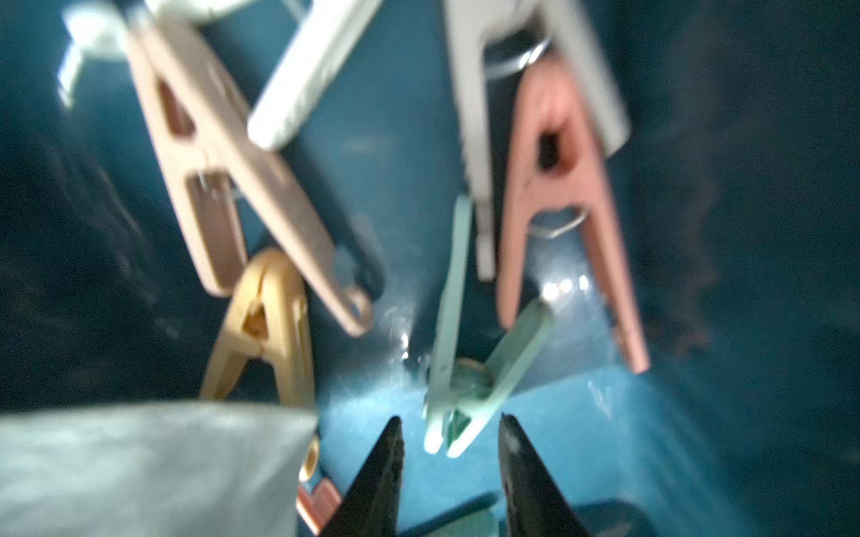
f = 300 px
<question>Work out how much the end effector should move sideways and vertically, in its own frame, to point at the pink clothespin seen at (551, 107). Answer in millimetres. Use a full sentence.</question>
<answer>It's 23 millimetres to the right and 87 millimetres up in the gripper's frame.</answer>
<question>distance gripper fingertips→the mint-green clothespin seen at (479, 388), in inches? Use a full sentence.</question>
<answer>The separation between the fingertips and the mint-green clothespin seen at (479, 388) measures 0.7 inches.</answer>
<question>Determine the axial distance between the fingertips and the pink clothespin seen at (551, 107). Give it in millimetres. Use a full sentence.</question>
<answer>To be level with the pink clothespin seen at (551, 107), the gripper must still advance 11 millimetres.</answer>
